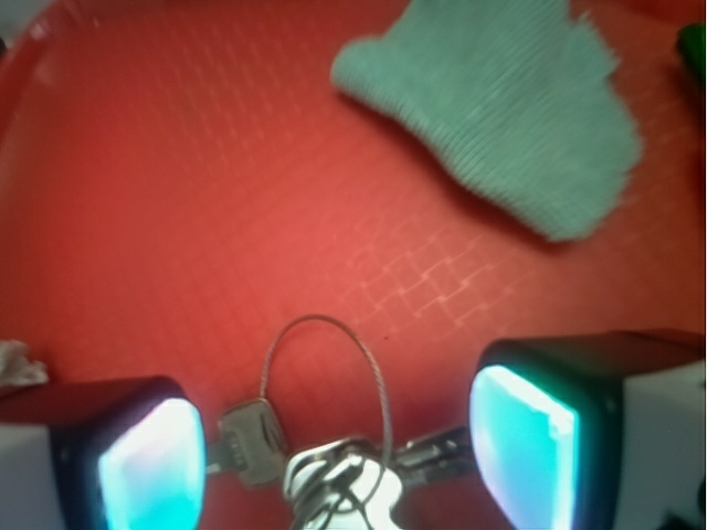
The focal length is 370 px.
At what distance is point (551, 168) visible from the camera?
9.2cm

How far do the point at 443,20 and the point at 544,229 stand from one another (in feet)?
0.245

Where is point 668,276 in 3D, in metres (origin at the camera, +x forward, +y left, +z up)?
(0.091, -0.090, -0.002)

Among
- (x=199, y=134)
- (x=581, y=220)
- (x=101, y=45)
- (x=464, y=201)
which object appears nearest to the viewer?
(x=581, y=220)

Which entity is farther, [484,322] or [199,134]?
[199,134]

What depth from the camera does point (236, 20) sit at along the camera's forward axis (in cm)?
15.0

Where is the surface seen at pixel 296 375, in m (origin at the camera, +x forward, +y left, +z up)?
(0.110, 0.012, -0.032)

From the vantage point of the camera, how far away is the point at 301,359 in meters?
0.111

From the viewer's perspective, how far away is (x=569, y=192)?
0.294ft

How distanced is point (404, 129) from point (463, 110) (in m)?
0.023

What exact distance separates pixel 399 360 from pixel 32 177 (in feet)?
0.619

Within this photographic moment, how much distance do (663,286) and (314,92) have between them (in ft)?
0.412

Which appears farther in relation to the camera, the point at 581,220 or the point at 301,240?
the point at 301,240

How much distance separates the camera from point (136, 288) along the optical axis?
13.3 centimetres

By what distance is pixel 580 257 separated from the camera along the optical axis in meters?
0.098

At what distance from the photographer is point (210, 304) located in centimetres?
12.3

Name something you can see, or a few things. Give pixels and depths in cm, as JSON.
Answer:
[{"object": "silver keys", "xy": [331, 469], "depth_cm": 8.9}]

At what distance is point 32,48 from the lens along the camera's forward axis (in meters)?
0.186
